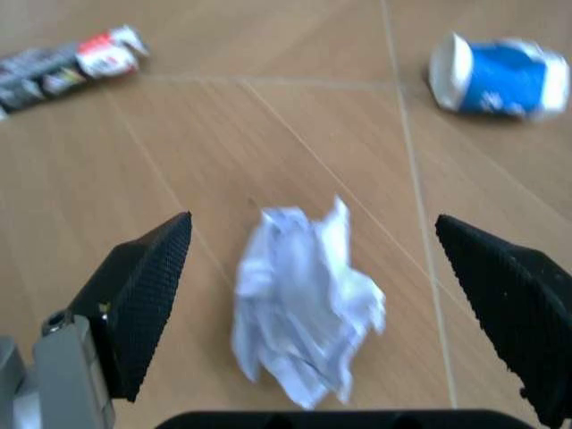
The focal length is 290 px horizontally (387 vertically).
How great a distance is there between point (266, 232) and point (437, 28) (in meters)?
0.379

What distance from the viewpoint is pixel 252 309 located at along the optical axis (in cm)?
21.6

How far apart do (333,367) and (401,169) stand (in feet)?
0.647

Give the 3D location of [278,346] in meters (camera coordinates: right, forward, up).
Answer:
(-0.003, 0.213, -0.072)

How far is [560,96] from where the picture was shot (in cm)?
31.5

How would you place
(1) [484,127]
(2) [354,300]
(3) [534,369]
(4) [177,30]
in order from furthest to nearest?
(4) [177,30] → (1) [484,127] → (2) [354,300] → (3) [534,369]

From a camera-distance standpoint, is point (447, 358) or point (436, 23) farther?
point (436, 23)

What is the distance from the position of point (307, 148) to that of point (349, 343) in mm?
185

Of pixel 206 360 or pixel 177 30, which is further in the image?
pixel 177 30

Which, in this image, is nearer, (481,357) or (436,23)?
(481,357)

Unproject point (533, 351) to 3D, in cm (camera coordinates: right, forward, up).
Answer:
(6.8, 7.7, -2.7)

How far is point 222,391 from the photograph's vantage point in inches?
9.49

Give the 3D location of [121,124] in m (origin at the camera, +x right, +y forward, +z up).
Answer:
(-0.198, 0.355, 0.085)

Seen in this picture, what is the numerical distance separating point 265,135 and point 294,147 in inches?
1.46

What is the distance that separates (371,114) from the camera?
1.184 ft

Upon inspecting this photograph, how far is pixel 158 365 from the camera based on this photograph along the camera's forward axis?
248 millimetres

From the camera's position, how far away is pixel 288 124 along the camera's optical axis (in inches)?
13.97

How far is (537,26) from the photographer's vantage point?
0.431m

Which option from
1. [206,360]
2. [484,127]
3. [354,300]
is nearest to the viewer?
[354,300]

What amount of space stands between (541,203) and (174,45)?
48.2 centimetres

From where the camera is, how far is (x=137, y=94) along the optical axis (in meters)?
0.375

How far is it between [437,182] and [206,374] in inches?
11.11

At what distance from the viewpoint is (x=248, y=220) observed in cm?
30.4
